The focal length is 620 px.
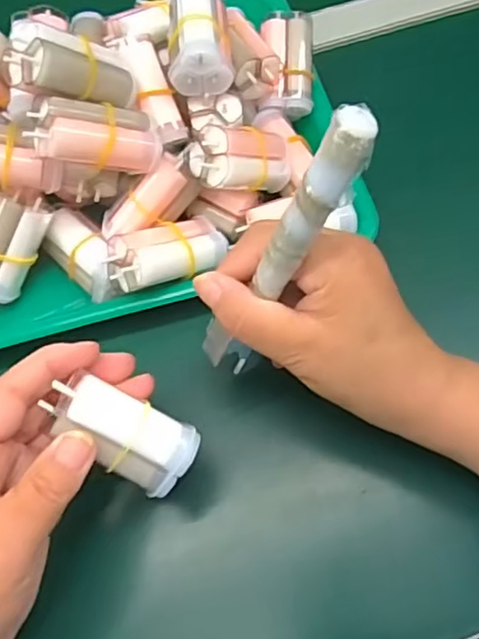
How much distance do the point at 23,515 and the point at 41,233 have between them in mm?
187

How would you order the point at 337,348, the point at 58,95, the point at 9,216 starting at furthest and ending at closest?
the point at 9,216 > the point at 58,95 > the point at 337,348

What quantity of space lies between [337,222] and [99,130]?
0.477ft

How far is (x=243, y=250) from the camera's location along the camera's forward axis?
0.977 ft

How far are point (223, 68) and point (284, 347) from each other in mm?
176

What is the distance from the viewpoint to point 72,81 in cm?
32.4

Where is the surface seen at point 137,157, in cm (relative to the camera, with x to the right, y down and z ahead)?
(-5.7, -9.0, 34.4)

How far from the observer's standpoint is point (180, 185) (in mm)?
367

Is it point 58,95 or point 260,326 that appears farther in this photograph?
point 58,95

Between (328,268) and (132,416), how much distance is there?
110mm

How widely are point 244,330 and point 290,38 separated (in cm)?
23.3

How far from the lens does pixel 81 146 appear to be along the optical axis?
0.33 meters

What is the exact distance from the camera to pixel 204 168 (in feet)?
1.16

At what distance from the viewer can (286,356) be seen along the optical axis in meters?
0.28

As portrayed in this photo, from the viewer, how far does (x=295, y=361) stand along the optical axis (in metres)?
0.29

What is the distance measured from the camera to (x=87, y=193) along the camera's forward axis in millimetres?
376

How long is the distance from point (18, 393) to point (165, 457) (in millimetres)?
70

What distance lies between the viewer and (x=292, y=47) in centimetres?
40.9

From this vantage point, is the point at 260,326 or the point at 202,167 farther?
the point at 202,167

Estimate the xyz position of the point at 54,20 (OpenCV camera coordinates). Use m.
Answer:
(-0.111, -0.180, 0.369)

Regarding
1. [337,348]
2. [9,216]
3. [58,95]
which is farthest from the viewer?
[9,216]

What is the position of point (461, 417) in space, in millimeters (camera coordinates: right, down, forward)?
(103, 45, 287)

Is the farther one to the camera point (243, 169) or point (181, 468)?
point (243, 169)
